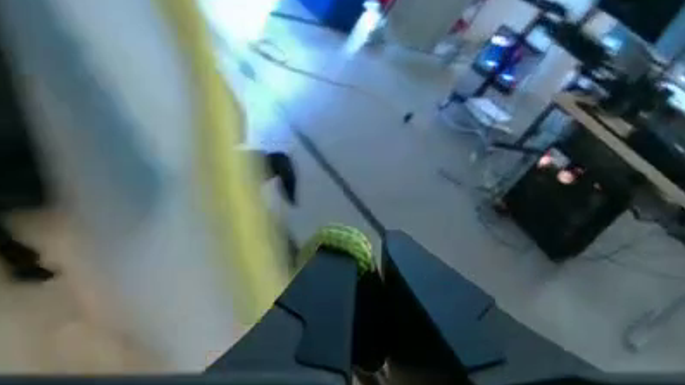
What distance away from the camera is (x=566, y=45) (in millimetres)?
3416

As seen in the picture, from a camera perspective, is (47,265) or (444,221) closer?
(47,265)

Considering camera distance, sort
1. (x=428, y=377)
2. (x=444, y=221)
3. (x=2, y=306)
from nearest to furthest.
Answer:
1. (x=428, y=377)
2. (x=2, y=306)
3. (x=444, y=221)

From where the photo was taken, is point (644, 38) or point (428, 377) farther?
point (644, 38)

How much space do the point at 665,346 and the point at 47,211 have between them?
10.677 feet

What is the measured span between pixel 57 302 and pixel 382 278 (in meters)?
0.421

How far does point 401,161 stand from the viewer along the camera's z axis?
3.117m

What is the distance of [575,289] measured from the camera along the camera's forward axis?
3008 mm

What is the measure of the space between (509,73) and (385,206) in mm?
2103

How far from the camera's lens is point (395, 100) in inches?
149.42

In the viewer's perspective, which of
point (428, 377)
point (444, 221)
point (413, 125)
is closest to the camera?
point (428, 377)

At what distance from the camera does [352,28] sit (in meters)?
4.509

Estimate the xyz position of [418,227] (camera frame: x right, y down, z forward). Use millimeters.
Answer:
(356, 160, 2675)

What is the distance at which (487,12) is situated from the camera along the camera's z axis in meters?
4.868

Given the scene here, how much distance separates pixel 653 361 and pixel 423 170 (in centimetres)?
146.3

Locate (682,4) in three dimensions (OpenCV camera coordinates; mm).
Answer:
(1916, -1064, 3171)

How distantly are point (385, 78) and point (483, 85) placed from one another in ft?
2.489

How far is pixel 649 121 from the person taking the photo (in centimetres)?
291.3

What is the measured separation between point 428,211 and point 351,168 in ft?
1.486

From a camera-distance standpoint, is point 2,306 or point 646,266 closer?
point 2,306

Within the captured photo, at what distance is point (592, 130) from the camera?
281.6cm

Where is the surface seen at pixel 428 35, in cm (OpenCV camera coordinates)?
(71.8, -131.7, 465.2)

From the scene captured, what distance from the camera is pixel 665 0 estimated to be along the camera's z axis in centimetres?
322.1
